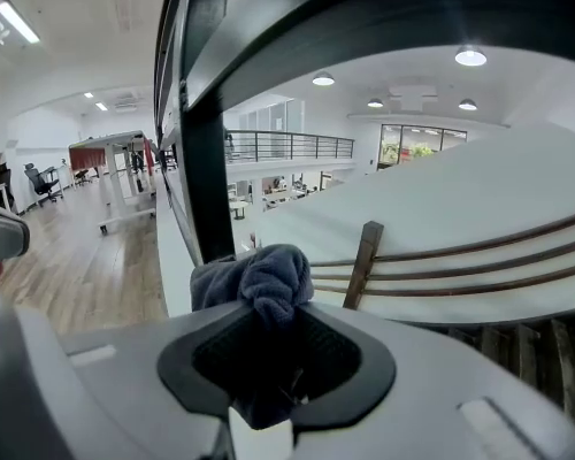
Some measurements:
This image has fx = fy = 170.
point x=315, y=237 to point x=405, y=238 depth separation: 0.87 m
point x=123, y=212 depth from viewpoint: 1.18 m
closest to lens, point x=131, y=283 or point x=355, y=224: point x=131, y=283
